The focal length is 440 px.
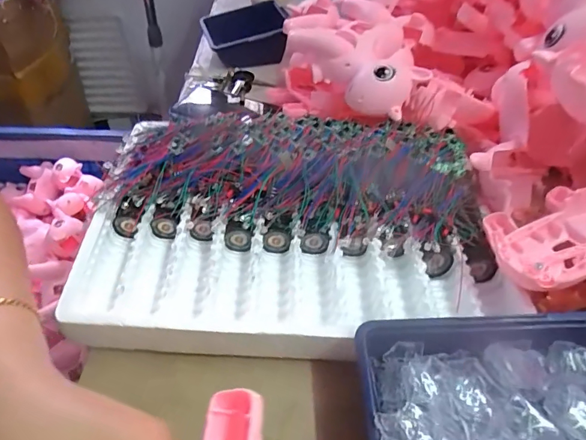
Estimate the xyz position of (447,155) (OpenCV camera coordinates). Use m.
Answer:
(0.140, -0.059, 0.416)

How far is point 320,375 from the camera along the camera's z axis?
330 mm

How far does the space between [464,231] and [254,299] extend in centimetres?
18.8

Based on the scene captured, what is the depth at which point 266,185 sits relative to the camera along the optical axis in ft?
1.29

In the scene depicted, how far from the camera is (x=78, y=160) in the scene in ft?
3.33

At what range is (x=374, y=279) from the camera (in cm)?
35.6

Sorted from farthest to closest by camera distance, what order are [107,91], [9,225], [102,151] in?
[107,91], [102,151], [9,225]

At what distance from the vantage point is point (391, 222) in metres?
0.39

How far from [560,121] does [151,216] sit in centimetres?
37.0

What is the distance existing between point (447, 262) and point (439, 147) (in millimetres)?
109

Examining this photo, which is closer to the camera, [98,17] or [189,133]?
[189,133]

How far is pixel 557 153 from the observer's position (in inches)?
16.59

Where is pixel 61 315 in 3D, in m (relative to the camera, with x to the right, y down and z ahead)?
(-0.164, 0.068, 0.300)

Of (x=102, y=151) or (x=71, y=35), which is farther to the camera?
(x=71, y=35)

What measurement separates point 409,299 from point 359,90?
0.669 ft

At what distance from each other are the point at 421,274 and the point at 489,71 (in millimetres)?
301

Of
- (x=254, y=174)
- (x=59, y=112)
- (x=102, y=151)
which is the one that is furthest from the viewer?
(x=59, y=112)

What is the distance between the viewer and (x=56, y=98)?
4.145ft

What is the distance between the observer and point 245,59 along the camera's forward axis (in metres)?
0.65

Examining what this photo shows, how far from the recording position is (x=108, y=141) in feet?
3.22

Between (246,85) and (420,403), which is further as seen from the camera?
(246,85)

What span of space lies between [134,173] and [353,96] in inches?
8.74

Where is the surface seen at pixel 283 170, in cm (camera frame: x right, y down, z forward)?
(-1.0, -4.6, 40.5)
